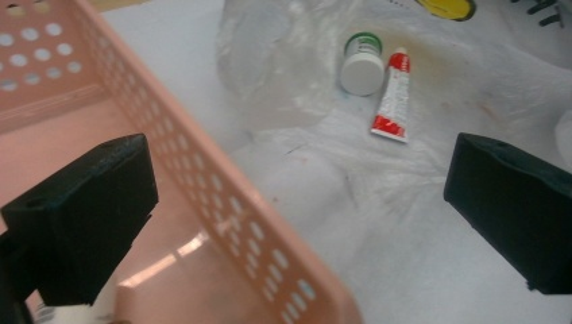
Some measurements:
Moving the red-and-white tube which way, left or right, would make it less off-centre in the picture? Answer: left
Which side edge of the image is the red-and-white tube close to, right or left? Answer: right
